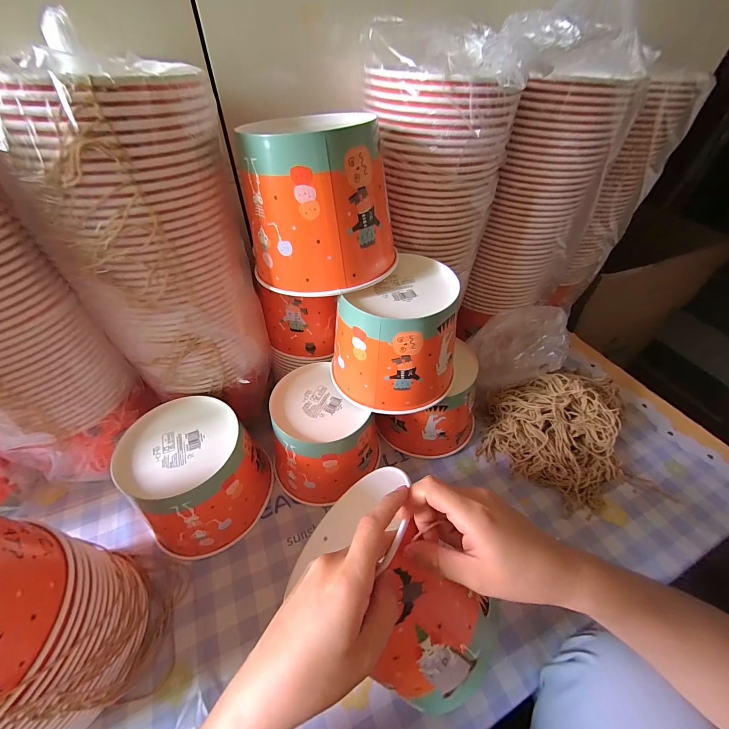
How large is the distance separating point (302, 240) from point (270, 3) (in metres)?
0.351

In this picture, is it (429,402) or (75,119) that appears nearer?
(75,119)

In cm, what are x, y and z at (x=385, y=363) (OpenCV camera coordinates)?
(2.3, -0.1, 34.2)

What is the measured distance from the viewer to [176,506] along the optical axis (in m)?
0.326

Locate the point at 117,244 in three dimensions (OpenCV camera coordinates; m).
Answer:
(-0.203, -0.099, 0.261)

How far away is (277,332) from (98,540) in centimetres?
35.3

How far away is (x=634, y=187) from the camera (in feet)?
1.595

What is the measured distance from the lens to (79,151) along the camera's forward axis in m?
0.221

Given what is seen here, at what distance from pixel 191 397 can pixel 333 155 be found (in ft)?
1.066

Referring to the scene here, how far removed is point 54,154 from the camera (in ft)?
0.707

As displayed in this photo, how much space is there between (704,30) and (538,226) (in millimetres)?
631

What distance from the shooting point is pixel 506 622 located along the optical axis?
14.14 inches

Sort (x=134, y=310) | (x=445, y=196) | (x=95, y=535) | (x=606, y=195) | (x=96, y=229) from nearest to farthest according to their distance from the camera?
(x=96, y=229) < (x=134, y=310) < (x=445, y=196) < (x=95, y=535) < (x=606, y=195)

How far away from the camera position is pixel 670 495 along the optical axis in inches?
19.01

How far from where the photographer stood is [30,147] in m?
0.210

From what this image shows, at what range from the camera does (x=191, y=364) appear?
1.227ft

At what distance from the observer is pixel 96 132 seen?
219mm

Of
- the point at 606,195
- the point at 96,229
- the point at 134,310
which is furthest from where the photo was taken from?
the point at 606,195

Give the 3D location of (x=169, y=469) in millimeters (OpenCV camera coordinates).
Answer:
(-212, 114, 345)

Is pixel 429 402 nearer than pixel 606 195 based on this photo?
Yes

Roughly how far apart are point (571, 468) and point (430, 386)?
0.268m

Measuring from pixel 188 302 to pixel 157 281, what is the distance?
0.105 feet

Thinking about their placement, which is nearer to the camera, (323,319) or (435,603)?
(435,603)
